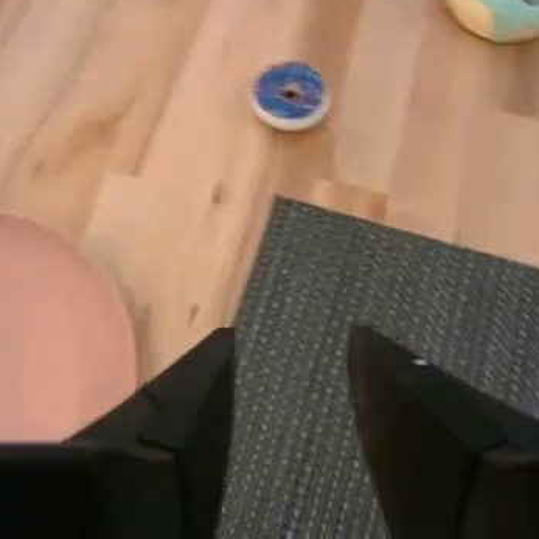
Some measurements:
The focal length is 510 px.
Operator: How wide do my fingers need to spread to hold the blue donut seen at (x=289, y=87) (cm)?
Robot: 4.6 cm
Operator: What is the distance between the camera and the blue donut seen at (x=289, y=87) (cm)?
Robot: 32.2 cm
